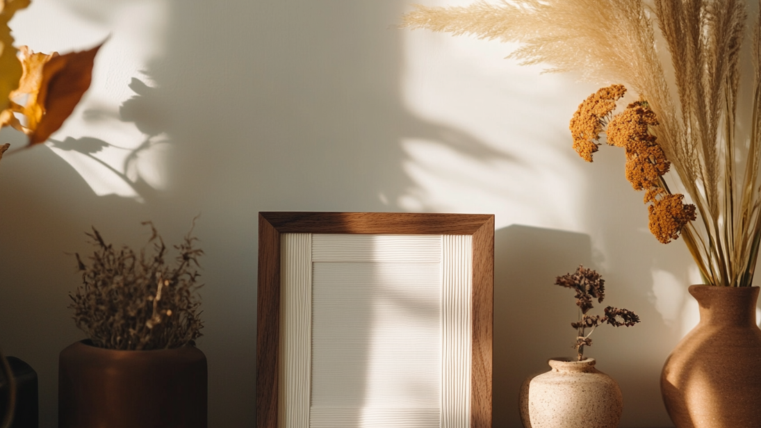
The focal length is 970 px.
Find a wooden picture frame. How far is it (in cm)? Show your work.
Location: (283, 318)
Edges: (257, 393), (492, 265)
Apparent span = sqrt((492 - 257)^2 + (393 - 265)^2) = 268 px
Real span: about 24.6 cm
Distance from the camera = focal length * real span / apparent span = 970 * 24.6 / 268 = 89.0 cm
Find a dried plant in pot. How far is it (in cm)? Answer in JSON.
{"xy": [135, 359], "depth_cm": 80.9}
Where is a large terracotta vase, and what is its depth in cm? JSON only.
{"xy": [728, 376], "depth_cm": 90.3}
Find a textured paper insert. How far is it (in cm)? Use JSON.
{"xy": [376, 334], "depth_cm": 89.9}
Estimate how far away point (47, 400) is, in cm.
95.5
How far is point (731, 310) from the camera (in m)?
0.93
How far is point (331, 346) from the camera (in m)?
0.90
